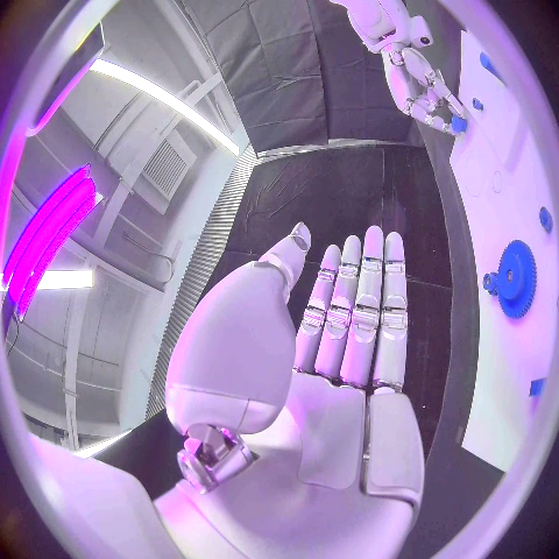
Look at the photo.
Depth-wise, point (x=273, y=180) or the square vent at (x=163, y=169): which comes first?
point (x=273, y=180)

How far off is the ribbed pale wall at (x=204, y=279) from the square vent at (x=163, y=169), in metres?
1.36 m

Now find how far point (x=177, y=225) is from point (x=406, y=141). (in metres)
2.27 m

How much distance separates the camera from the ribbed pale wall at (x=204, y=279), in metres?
1.19 m

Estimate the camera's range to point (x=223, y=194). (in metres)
1.53 m

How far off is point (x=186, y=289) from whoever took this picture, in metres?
1.27 m

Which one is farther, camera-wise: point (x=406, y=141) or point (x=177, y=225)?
point (x=177, y=225)

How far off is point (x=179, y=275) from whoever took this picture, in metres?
1.36 m

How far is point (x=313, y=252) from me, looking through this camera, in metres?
0.81 m

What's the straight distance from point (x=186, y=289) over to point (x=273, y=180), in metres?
1.05 m

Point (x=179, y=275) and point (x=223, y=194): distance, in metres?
0.81 m

